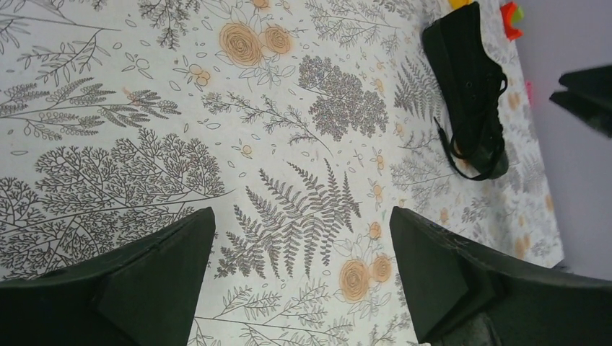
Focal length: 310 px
### Find the depth of the spot at <552, 168>. (Unit: millimetres) Answer in JSON.
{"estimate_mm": 700}

### Find the depth of the spot at <242, 171>. (Unit: millimetres) Answer in JSON.
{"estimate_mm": 246}

### Find the depth of the spot at <81, 274>. (Unit: millimetres) Answer in JSON.
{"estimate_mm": 69}

### Find the depth of the spot at <259, 104>. (Unit: millimetres) Answer in JSON.
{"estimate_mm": 266}

### Find the depth of the spot at <478, 259>. (Unit: millimetres) Answer in JSON.
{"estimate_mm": 82}

